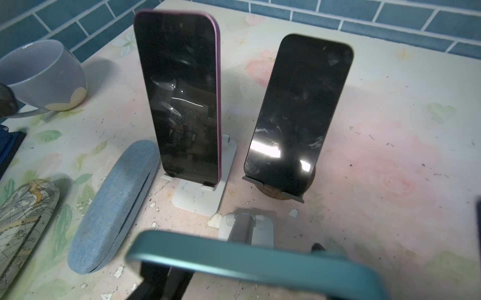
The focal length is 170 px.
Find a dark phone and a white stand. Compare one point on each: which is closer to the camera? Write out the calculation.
Dark phone: pixel (299, 111), depth ≈ 17.3 cm
White stand: pixel (195, 197), depth ≈ 22.9 cm
Compare the depths: 17.3 < 22.9
Closer to the camera: dark phone
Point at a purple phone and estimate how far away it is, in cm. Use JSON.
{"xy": [182, 99], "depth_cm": 14.9}
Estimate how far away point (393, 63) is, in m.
0.329
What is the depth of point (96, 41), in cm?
45.3
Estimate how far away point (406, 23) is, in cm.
35.4
